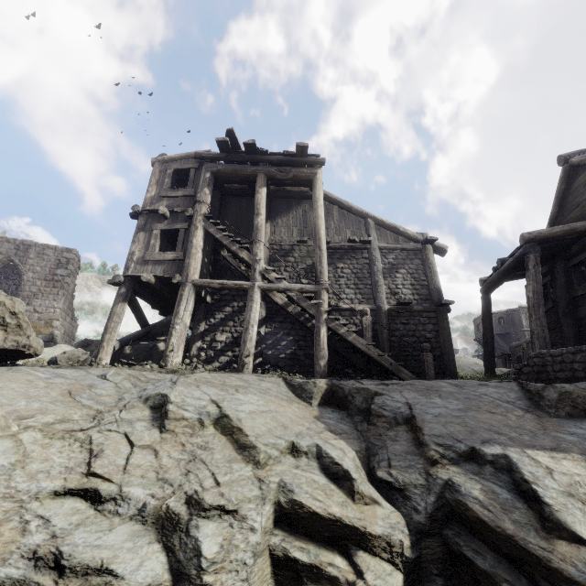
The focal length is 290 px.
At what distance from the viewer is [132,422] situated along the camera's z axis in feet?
15.7

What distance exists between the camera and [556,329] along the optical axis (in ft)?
40.1

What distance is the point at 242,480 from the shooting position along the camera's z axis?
4.22 metres

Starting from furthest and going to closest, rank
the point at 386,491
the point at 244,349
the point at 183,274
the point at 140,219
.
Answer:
the point at 140,219 > the point at 183,274 > the point at 244,349 > the point at 386,491

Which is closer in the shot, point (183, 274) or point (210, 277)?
point (183, 274)

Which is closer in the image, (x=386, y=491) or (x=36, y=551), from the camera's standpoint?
(x=36, y=551)

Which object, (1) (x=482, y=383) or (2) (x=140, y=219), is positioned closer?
(1) (x=482, y=383)

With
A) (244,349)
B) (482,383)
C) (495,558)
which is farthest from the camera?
(244,349)

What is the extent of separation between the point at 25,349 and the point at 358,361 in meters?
9.67

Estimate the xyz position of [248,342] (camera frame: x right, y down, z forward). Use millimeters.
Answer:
(-1417, 1593, 9352)

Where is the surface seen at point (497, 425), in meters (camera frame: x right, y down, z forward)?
(3.77, 2.44, 5.39)

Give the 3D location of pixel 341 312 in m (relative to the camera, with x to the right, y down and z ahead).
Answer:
(1.98, 0.81, 12.09)

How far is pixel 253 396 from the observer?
20.0 ft

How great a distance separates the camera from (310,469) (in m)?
4.88

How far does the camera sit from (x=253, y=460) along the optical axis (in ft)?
14.9

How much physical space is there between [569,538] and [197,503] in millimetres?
4593

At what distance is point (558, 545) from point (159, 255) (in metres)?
11.5

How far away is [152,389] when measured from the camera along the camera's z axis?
5.60 m

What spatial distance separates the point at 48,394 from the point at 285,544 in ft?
14.4

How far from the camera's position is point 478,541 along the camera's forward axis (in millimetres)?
4250

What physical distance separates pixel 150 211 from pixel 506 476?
12.5 m

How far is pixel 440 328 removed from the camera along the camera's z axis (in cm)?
1180

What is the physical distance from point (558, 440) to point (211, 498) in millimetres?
5590
